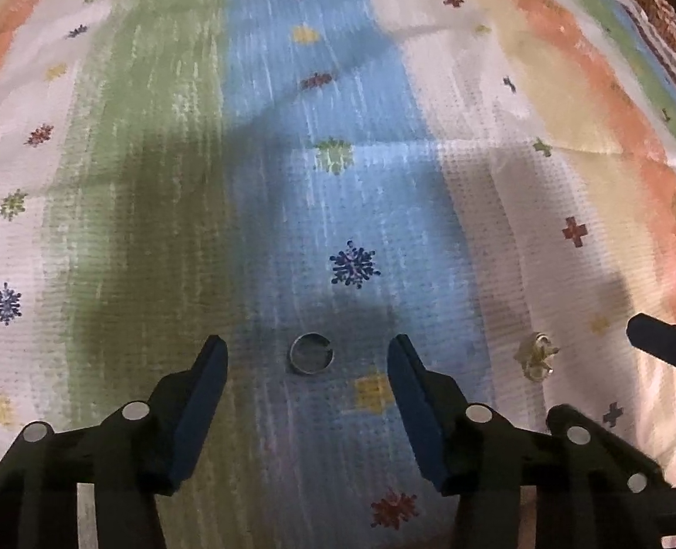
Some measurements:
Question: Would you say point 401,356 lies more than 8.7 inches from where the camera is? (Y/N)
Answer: N.

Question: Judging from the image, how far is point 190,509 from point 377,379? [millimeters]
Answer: The distance is about 100 millimeters.

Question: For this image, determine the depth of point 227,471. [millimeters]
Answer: Somewhere near 129 millimeters.

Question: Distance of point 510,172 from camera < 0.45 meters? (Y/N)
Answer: Y.

